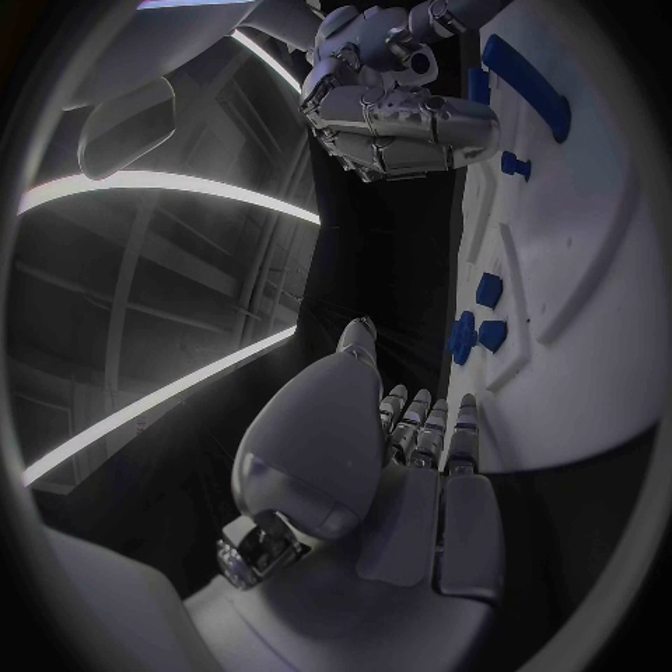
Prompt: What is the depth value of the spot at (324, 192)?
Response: Approx. 1.36 m.

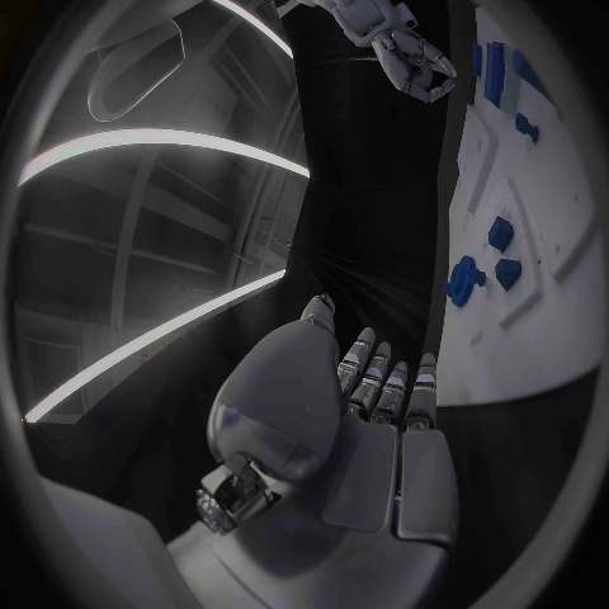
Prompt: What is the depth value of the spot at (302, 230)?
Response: Approx. 1.53 m.

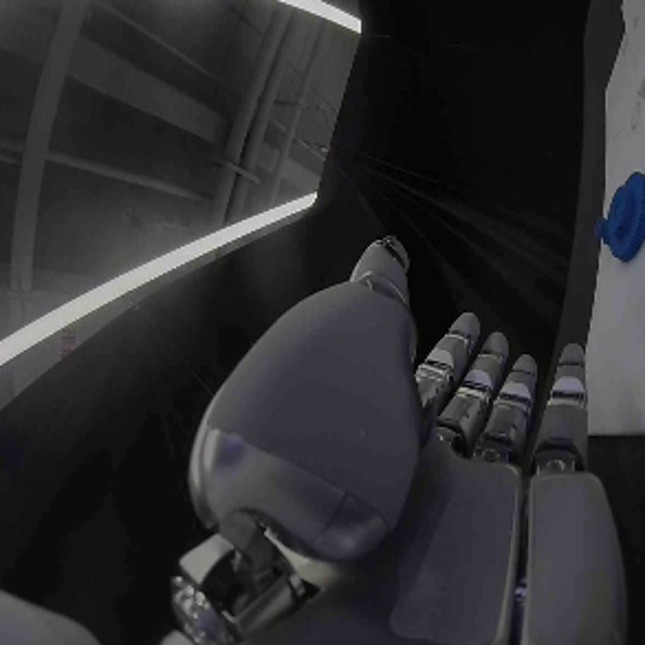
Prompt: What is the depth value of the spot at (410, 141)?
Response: Approx. 1.20 m.

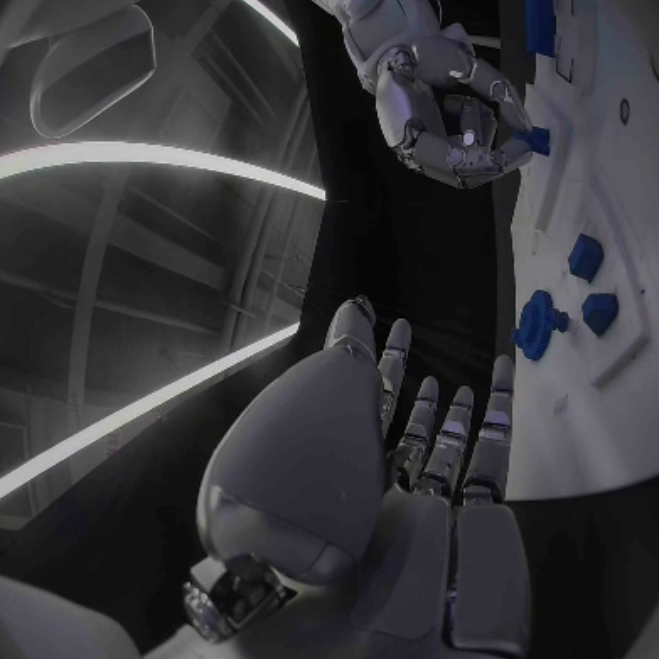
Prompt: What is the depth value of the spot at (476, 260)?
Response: Approx. 1.03 m.

